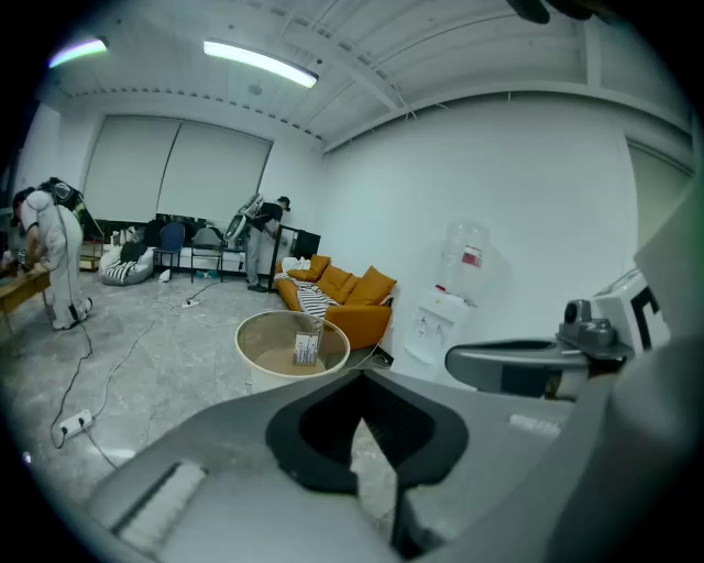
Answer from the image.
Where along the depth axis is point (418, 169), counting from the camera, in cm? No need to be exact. 132 centimeters
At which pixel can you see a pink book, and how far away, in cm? No pink book in view, so I can't say.
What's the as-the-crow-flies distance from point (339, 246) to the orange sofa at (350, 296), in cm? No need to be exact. 83 centimeters
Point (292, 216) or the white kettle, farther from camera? I don't see any white kettle in this image.
